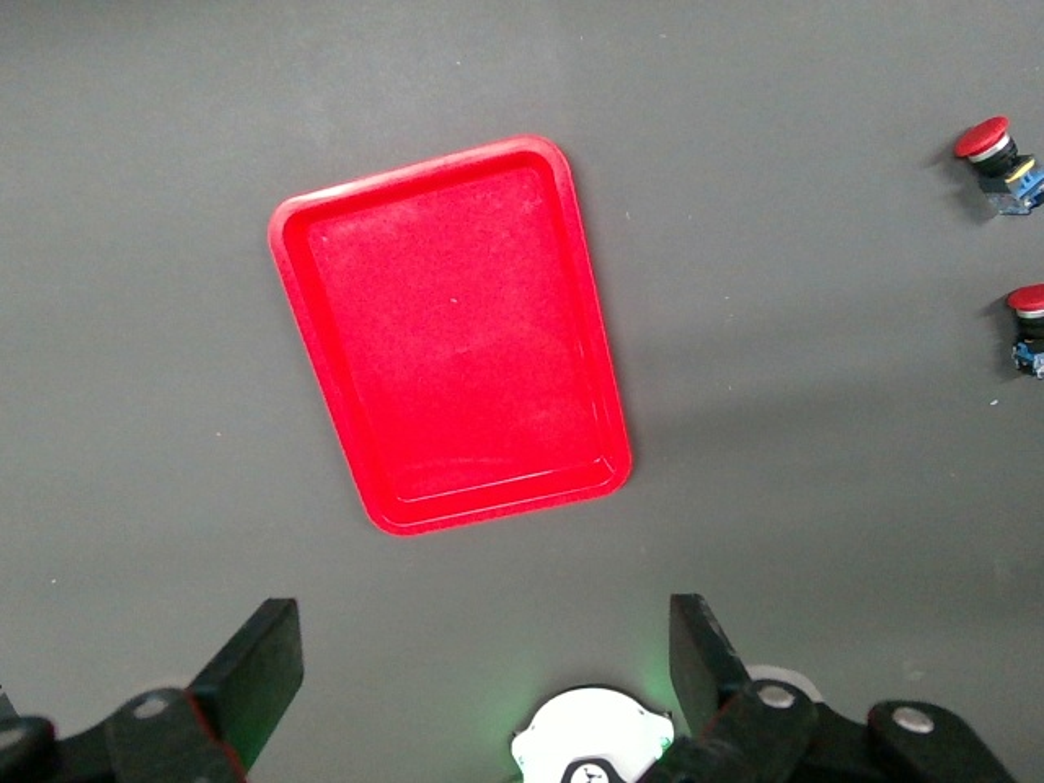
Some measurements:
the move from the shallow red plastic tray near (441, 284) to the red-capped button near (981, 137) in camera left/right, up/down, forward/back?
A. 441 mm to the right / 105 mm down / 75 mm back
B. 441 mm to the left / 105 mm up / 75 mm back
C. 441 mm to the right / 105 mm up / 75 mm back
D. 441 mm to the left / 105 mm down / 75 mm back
C.
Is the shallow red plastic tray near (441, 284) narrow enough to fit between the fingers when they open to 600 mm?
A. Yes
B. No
A.
